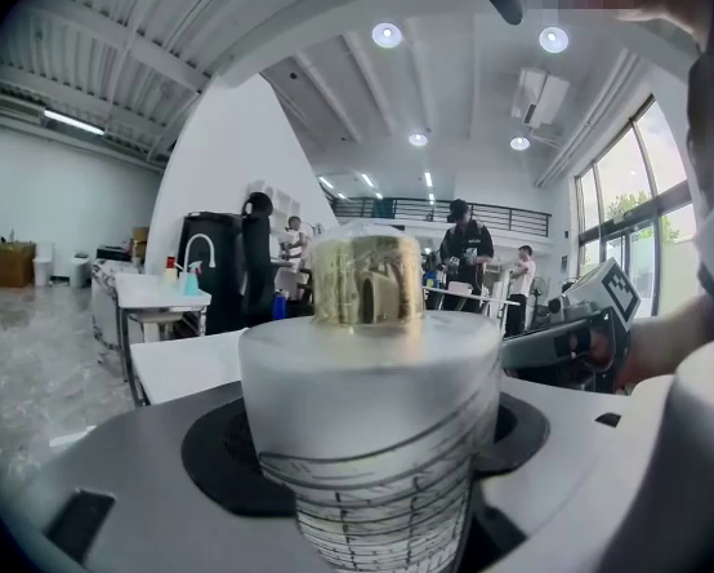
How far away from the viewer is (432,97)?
147.08 inches

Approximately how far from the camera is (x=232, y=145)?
207.9cm

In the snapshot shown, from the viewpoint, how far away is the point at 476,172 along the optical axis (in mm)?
5113

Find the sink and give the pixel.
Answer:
[160,292]

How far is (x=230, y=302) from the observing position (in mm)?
1382

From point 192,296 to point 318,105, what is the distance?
719.7cm

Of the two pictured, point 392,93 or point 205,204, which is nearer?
point 205,204

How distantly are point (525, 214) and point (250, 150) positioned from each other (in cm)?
730.6

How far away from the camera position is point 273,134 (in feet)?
8.813

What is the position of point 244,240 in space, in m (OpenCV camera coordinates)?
(-0.819, -0.320, 1.282)

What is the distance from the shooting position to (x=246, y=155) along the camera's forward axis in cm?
237.3

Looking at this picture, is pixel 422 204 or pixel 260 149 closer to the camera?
pixel 260 149

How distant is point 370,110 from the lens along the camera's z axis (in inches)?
192.43

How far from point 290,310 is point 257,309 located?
0.235 meters

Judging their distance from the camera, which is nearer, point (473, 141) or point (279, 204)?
point (279, 204)

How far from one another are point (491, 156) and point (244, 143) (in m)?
6.829

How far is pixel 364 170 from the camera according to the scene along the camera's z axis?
633.5 centimetres

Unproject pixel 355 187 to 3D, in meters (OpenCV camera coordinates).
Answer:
(-0.111, -3.766, 6.858)
